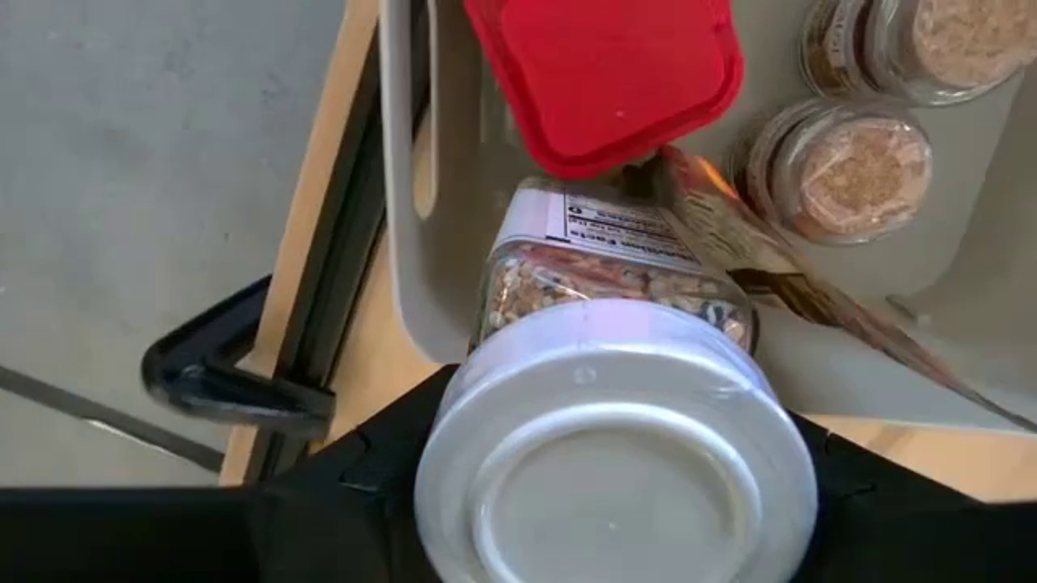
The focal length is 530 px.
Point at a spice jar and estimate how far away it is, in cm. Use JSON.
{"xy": [833, 167], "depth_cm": 13.2}
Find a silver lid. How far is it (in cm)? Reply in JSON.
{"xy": [618, 470], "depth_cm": 5.9}
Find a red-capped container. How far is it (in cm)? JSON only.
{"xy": [618, 70], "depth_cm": 10.5}
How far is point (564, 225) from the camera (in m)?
0.090
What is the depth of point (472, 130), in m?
0.183
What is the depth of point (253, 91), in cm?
97.3
